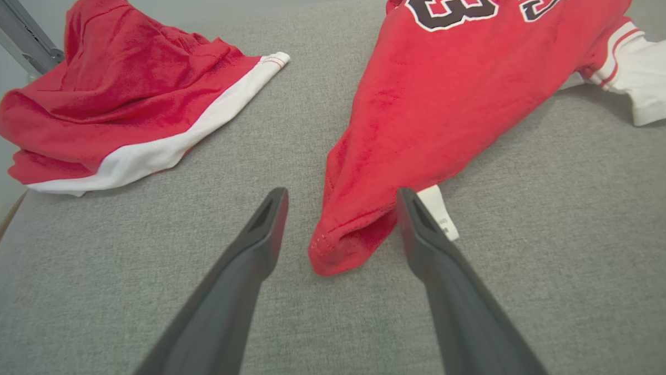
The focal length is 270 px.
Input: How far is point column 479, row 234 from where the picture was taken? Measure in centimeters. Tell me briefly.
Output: The estimated depth of point column 479, row 234 from the camera is 16.9 cm.
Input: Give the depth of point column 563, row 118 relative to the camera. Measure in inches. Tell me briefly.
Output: The distance between the lens and point column 563, row 118 is 8.2 in.
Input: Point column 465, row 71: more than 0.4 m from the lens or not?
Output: No
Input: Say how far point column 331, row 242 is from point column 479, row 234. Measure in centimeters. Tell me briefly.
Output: Point column 479, row 234 lies at a distance from point column 331, row 242 of about 10.0 cm.
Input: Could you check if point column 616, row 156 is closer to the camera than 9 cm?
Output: No
